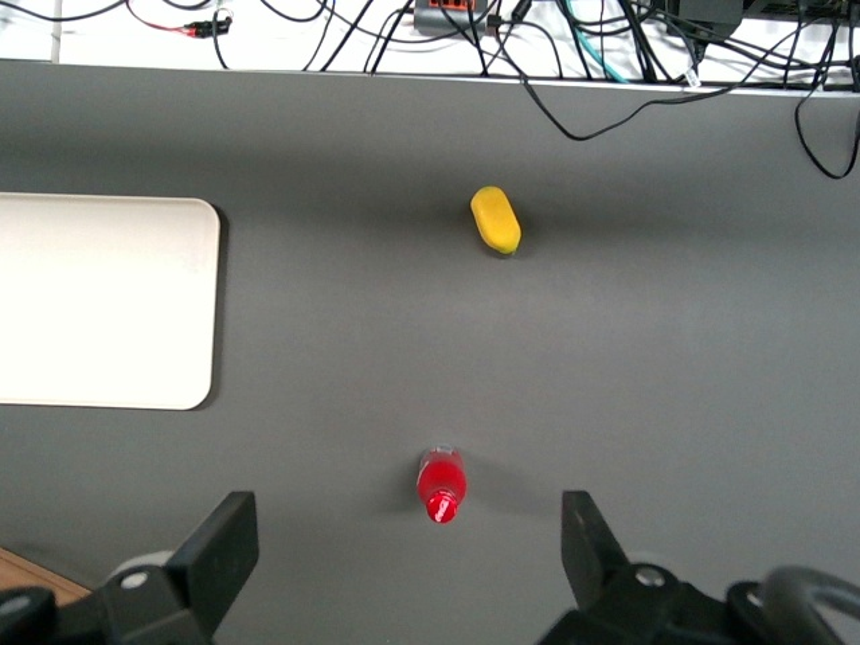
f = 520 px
1. Along the viewing direction, how far away is the bottle?
48 centimeters
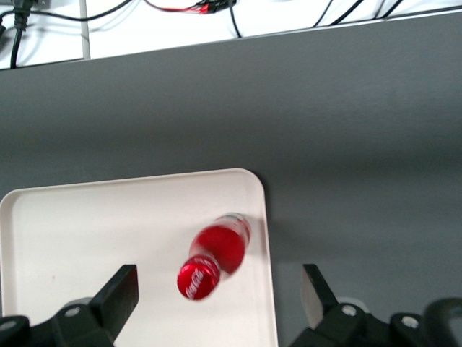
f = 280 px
2. Along the viewing direction, how far away is the tray at pixel x=87, y=239?
39 centimeters
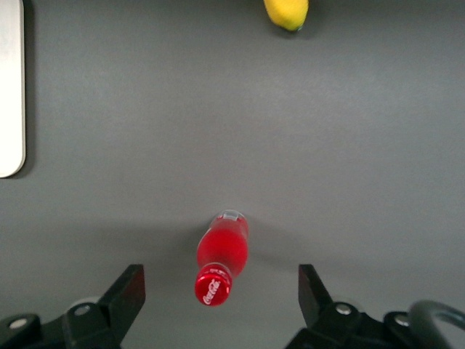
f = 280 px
3. Along the viewing direction, how far away is the tray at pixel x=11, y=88?
39 centimeters
